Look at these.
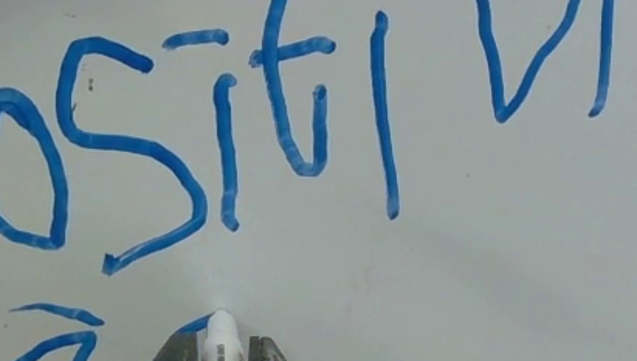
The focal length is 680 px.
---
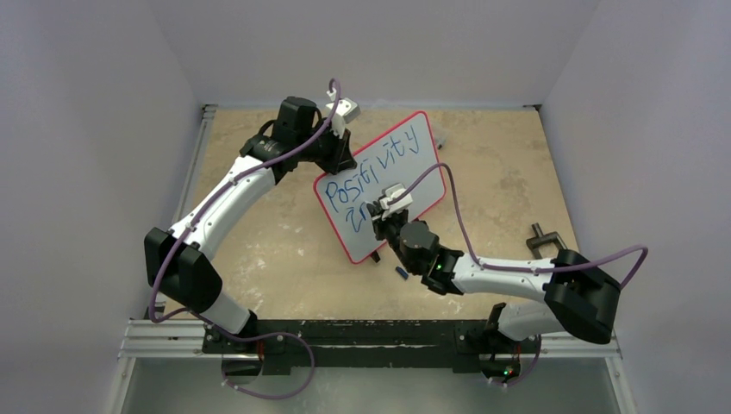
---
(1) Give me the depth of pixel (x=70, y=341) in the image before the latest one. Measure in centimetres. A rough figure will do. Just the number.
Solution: 17
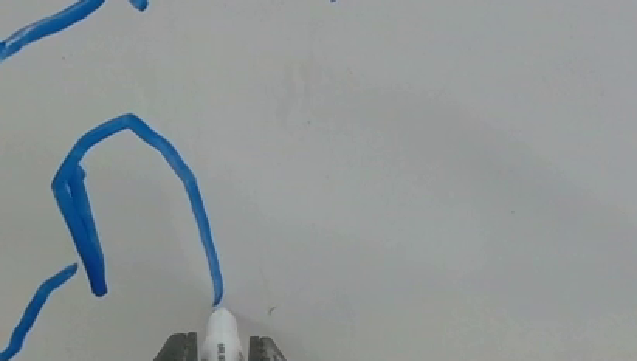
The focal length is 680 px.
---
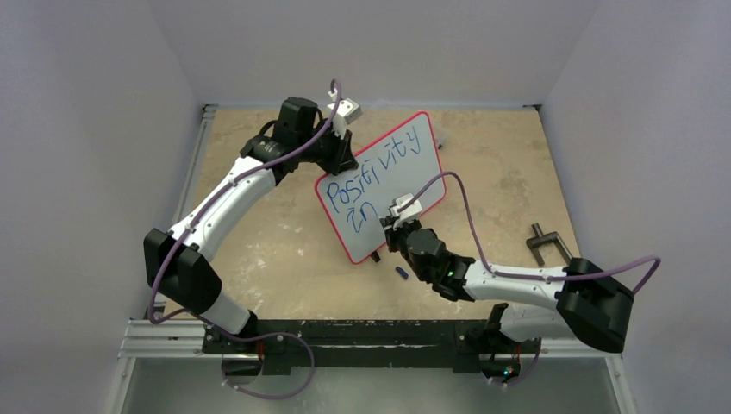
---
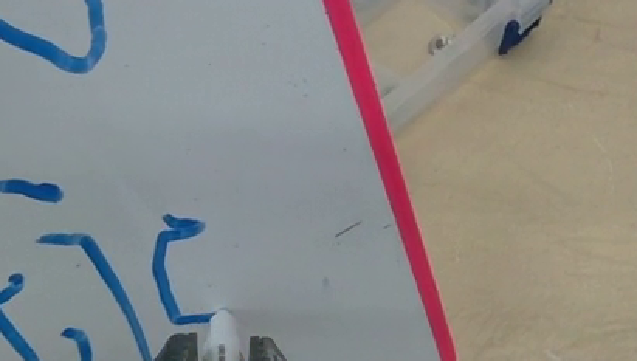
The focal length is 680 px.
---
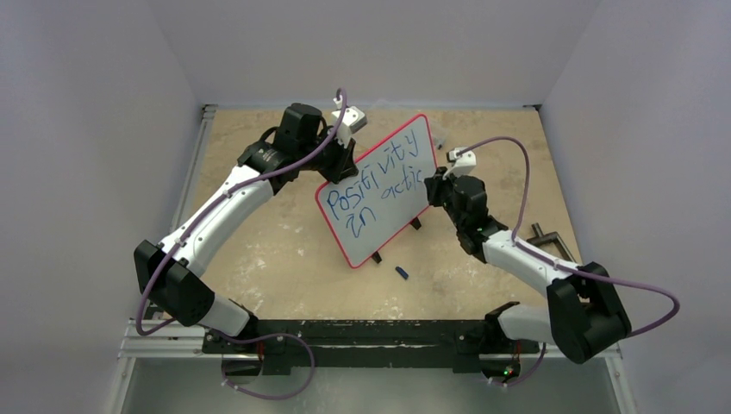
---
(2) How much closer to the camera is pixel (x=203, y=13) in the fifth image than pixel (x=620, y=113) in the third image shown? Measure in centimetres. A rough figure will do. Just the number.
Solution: 6
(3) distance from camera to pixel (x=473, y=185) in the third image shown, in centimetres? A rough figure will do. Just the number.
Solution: 19
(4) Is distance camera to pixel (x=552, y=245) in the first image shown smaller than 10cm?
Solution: No.
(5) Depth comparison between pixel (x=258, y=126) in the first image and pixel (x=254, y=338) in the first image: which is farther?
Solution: pixel (x=258, y=126) in the first image
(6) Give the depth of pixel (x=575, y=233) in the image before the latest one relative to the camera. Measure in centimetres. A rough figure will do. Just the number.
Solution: 31
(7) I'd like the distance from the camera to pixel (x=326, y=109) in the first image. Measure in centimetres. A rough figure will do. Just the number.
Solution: 17
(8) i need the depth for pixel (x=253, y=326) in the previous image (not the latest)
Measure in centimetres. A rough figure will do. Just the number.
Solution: 18
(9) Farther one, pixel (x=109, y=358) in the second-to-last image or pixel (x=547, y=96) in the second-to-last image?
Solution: pixel (x=547, y=96) in the second-to-last image
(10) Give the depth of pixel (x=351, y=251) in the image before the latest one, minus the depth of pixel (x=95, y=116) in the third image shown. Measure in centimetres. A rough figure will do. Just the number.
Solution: 3
